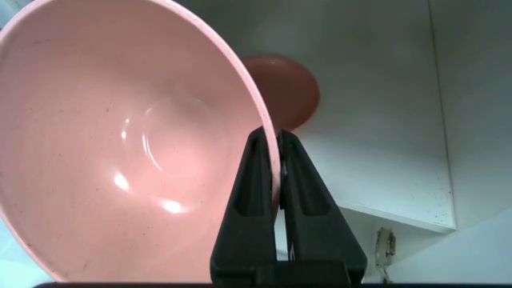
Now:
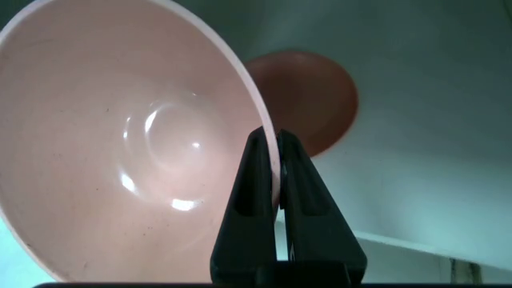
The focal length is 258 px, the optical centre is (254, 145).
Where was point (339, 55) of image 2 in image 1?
[309, 62]
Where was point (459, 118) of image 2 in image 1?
[385, 117]
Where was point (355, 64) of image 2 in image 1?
[320, 71]
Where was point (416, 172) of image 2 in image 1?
[351, 151]
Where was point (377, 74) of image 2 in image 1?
[335, 80]
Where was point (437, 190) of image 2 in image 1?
[362, 164]
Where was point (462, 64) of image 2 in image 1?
[394, 81]
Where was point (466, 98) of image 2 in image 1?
[392, 105]
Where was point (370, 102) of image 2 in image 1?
[327, 100]
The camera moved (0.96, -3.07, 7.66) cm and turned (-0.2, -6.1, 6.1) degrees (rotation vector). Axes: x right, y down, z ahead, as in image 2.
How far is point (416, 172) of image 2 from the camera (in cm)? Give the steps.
Match in image 1: (351, 151)
Lens distortion: small
With the camera's turn undone = (351, 151) rotated by (0.2, 6.1, -6.1) degrees = (384, 138)
Parallax in y = 138 - 172 = -34 px
Pixels from centre = 138 - 145 = -7 px
Depth = (focal length * move down - pixels from centre * move ahead) / parallax = (258 * (-3.07) - (-7) * 7.66) / (-34) = (-792.06 - (-53.62)) / (-34) = -738.44 / (-34) = 21.7 cm
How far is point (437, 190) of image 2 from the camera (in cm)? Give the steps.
Match in image 1: (362, 164)
Lens distortion: small
With the camera's turn undone = (362, 164) rotated by (0.2, 6.1, -6.1) degrees = (397, 150)
Parallax in x = 397 - 437 = -40 px
Pixels from centre = 397 - 254 = 143 px
Depth = (focal length * move right - pixels from centre * move ahead) / parallax = (258 * 0.96 - 143 * 7.66) / (-40) = (247.68 - 1095.38) / (-40) = -847.7 / (-40) = 21.2 cm
